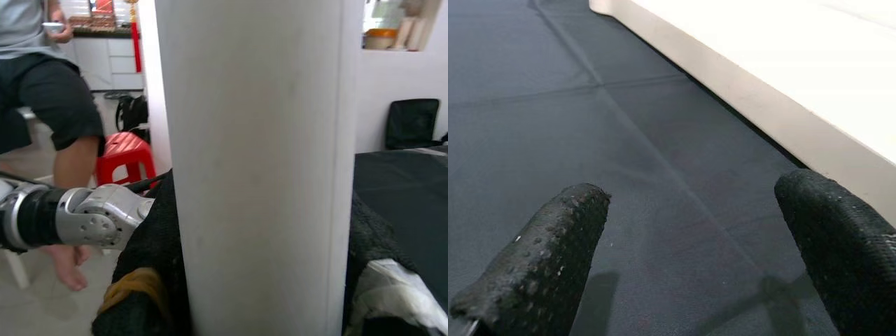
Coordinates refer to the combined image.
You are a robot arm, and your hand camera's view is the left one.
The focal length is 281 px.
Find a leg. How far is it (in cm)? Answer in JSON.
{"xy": [259, 162], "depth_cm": 5.7}
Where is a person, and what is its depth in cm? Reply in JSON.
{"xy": [49, 83], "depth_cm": 92.9}
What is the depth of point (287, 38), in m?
0.052
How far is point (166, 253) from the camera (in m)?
0.061
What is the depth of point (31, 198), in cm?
26.5
